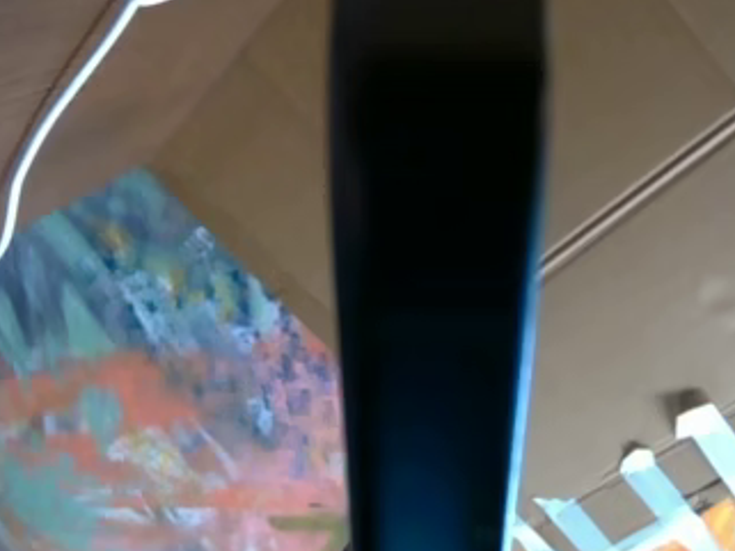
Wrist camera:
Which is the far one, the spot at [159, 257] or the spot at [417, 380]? spot at [159, 257]
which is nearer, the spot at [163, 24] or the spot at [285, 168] spot at [163, 24]
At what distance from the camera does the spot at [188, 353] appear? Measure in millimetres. 1123
